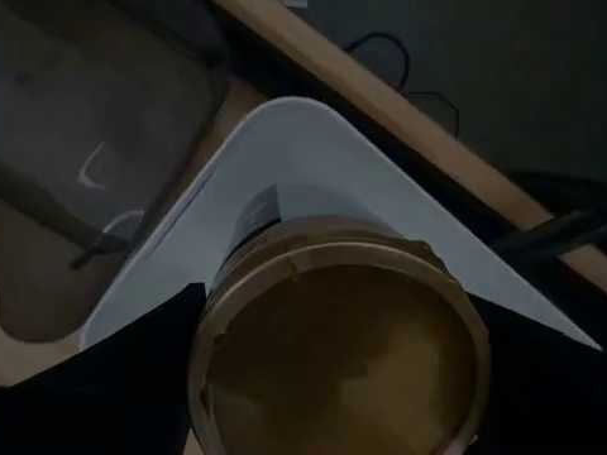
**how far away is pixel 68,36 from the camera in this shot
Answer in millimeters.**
205 mm.

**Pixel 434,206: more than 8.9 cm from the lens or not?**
Yes.

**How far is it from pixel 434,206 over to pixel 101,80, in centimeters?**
17.9 cm.

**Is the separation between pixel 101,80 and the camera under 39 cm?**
Yes.

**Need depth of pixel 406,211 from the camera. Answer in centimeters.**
15.8 cm.

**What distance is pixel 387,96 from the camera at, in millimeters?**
217 mm.

